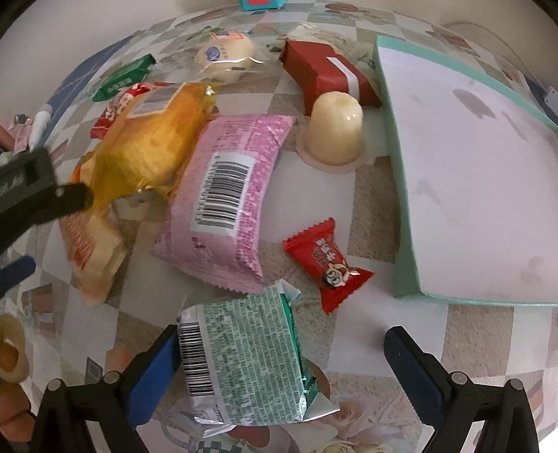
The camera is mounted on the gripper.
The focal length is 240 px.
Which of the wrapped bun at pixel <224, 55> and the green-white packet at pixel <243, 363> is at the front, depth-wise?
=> The green-white packet
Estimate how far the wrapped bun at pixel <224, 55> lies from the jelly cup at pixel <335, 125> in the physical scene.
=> About 0.117 m
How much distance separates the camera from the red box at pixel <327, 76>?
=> About 0.138 m
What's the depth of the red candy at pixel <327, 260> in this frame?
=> About 0.107 m
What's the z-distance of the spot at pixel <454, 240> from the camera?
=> About 0.117 m
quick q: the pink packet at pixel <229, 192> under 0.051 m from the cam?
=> No
